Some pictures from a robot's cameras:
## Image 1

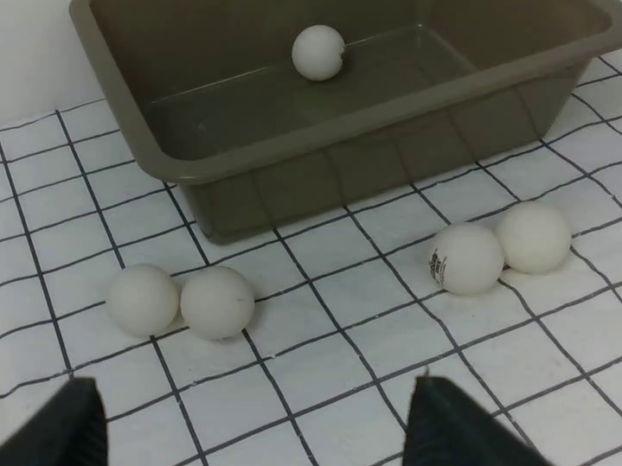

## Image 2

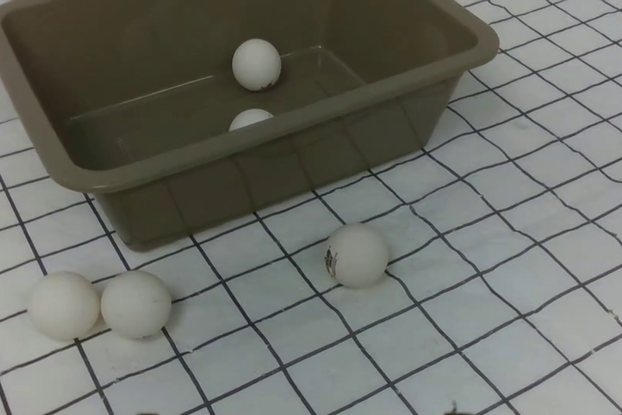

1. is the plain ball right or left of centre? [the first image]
right
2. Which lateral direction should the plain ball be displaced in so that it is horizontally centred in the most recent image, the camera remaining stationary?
right
